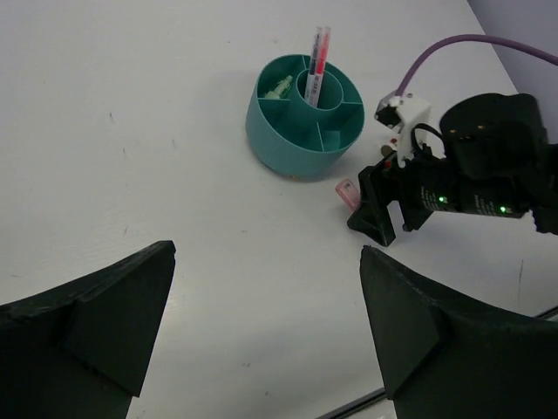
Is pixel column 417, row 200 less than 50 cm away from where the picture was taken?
Yep
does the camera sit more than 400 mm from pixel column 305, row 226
Yep
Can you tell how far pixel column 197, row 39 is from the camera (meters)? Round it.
0.53 m
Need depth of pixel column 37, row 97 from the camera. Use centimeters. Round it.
43 cm
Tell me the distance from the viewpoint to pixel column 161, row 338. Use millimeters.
380 mm
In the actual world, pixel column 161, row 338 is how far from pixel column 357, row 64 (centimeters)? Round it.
54 cm
